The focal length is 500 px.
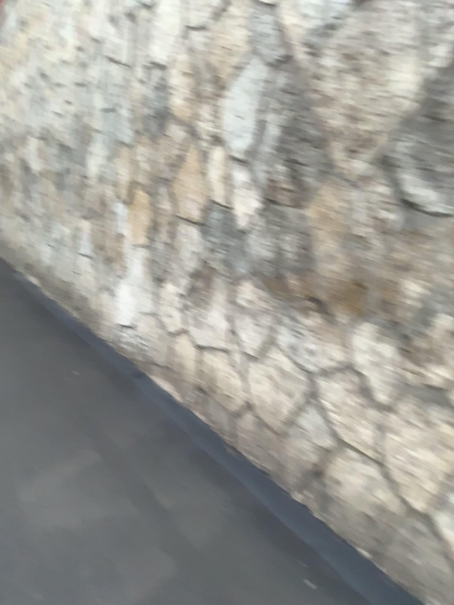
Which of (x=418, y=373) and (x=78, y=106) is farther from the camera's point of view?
(x=78, y=106)

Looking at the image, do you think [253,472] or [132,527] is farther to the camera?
[253,472]

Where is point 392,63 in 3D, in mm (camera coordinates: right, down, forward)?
(568, -792, 1702)

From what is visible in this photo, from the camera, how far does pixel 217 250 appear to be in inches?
112

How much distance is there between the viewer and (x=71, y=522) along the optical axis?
2227mm

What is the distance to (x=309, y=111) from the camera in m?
2.07

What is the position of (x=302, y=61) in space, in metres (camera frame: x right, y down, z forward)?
(0.32, -0.98, 2.08)

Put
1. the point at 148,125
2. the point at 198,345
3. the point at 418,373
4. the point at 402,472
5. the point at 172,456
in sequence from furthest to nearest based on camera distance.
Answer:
the point at 148,125, the point at 198,345, the point at 172,456, the point at 402,472, the point at 418,373

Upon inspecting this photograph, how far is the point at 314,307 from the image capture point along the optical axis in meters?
2.18

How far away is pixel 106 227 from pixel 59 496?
8.51 ft

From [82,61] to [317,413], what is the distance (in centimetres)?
393

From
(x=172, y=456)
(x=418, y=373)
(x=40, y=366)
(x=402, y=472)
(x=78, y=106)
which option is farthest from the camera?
(x=78, y=106)

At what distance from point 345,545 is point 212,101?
2277 millimetres

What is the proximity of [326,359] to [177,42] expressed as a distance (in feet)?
6.91

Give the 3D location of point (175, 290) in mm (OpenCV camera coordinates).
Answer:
(-344, -35, 3363)

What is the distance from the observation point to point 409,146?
1677 millimetres

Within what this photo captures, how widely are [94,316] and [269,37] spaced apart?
3410 mm

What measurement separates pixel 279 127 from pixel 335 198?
496 mm

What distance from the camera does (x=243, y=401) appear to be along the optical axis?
9.07ft

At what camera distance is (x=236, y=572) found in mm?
1961

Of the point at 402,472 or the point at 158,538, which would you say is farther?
the point at 158,538

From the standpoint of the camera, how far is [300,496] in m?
2.38

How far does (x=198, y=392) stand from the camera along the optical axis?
3.20m
